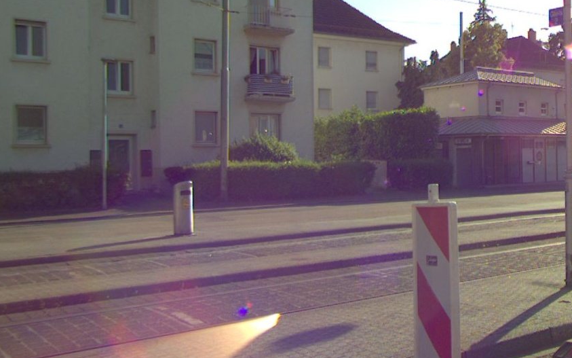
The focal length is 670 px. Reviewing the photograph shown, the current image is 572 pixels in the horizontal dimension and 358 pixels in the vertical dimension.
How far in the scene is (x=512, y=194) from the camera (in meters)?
24.9

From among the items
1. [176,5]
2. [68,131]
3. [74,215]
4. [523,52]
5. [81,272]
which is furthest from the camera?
[523,52]

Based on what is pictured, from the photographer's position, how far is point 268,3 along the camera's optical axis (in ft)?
98.7

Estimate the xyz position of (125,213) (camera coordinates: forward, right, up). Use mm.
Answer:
(21072, -4599, -957)

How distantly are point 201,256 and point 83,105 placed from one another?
16386mm

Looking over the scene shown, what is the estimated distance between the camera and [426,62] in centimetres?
4809

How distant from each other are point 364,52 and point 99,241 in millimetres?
38937

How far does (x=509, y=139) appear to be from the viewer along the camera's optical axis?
107 ft

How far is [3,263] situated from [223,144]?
13373 mm

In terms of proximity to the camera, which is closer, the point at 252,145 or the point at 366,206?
the point at 366,206

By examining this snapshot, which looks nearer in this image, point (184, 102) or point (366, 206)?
point (366, 206)

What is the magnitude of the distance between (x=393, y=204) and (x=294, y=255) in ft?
39.0

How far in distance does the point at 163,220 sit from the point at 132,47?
1165 centimetres

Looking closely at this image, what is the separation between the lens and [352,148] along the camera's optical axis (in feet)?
113

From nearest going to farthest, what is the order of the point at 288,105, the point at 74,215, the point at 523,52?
the point at 74,215 < the point at 288,105 < the point at 523,52

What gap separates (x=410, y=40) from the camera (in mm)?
51029

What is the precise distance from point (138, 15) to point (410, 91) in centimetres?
2452

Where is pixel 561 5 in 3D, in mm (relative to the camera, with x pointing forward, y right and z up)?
(7233, 3132, 1914)

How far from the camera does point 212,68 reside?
29.1 metres

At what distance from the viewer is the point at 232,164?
80.9 ft

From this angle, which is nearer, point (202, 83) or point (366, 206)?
point (366, 206)

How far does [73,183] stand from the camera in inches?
1034

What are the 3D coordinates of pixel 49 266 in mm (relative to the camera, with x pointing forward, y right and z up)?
(11390, -3581, -1285)
